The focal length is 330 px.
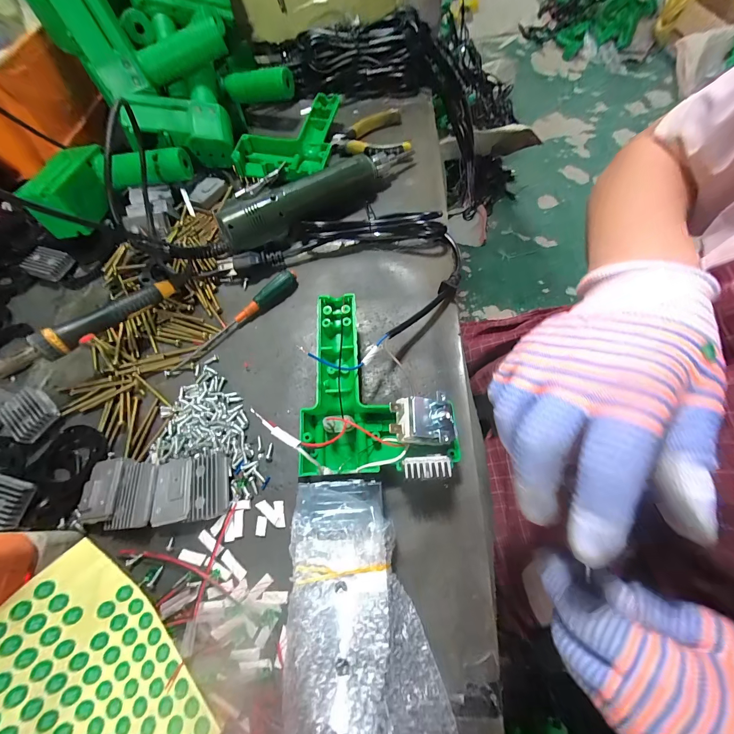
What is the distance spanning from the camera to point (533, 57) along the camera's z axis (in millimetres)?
2007

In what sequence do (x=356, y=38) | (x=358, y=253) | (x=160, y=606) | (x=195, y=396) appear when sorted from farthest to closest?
(x=356, y=38) → (x=358, y=253) → (x=195, y=396) → (x=160, y=606)

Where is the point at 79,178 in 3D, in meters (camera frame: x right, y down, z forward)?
(-0.324, -0.213, 0.369)

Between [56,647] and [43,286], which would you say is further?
[43,286]

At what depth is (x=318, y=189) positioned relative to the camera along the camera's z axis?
362 millimetres

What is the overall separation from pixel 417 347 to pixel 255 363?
154mm

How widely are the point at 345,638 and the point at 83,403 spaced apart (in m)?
0.298

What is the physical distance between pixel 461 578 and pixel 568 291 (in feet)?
4.223

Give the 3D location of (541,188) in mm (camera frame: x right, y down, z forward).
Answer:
(793, -808, 1482)

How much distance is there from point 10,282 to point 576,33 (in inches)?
114.13

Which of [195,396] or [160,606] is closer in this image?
[160,606]

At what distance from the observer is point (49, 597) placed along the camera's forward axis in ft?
0.674

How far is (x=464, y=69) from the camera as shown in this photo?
4.307 ft

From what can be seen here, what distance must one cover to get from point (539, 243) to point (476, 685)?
4.855 ft

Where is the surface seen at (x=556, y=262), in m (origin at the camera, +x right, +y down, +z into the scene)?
(0.738, -0.407, 1.272)

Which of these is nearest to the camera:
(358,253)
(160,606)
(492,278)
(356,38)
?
(160,606)

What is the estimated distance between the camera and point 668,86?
1.699 metres

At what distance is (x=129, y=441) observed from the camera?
0.924 feet

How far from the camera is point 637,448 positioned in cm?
13.3

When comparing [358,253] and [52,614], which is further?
[358,253]

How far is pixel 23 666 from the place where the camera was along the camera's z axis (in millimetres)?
191

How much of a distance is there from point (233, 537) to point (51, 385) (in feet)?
0.792

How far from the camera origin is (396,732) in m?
0.186
